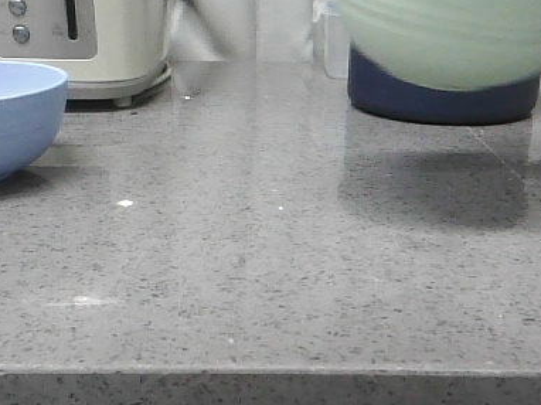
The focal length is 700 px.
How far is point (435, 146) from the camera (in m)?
0.546
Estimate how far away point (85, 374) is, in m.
0.244
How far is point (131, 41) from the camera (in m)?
0.573
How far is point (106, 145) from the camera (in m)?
0.586
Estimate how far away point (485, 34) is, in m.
0.299
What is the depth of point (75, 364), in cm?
24.4
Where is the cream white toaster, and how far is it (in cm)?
(85, 0), 54.4 cm
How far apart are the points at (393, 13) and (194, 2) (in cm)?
59.2
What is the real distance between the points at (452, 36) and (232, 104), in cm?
60.9
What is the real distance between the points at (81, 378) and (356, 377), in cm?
9.6
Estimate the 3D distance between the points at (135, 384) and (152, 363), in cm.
1.0
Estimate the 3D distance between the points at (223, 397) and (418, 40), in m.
0.183
